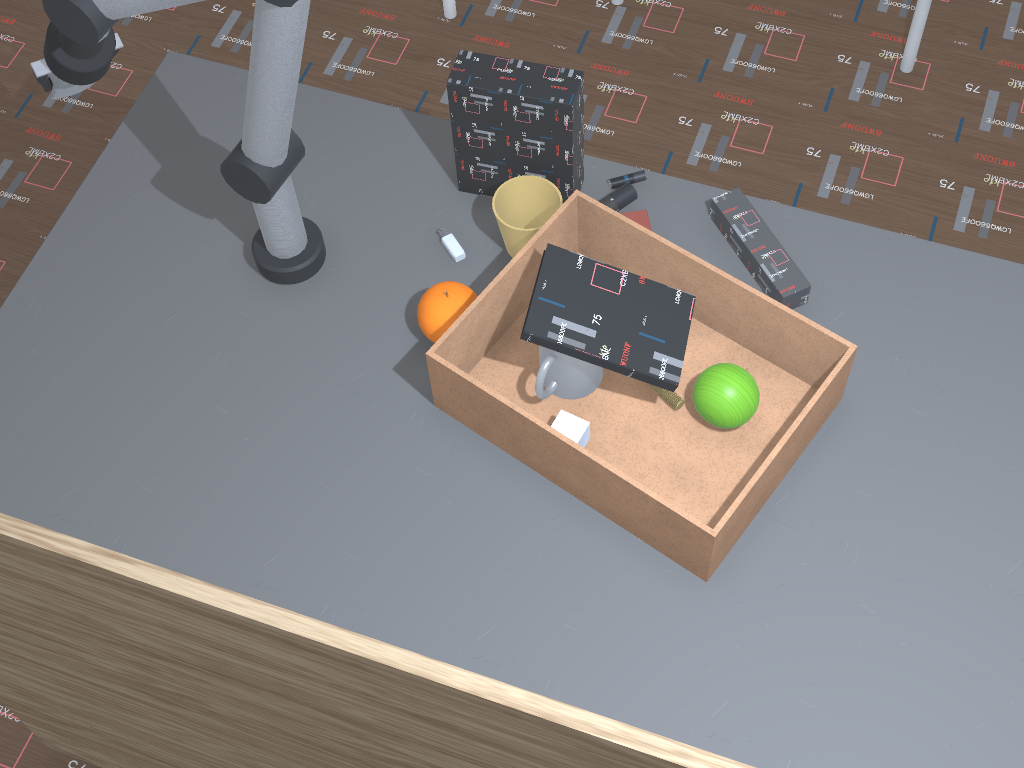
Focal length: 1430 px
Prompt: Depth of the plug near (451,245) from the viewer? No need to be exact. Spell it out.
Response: six feet

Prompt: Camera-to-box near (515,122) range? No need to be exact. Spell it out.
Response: six feet

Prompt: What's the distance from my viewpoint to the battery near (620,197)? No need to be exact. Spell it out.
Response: six feet

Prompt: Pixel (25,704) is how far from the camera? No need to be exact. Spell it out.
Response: seven feet

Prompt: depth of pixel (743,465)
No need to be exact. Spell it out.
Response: six feet

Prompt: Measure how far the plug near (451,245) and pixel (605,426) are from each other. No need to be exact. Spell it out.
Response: one foot

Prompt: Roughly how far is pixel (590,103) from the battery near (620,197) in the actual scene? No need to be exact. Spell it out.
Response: four feet

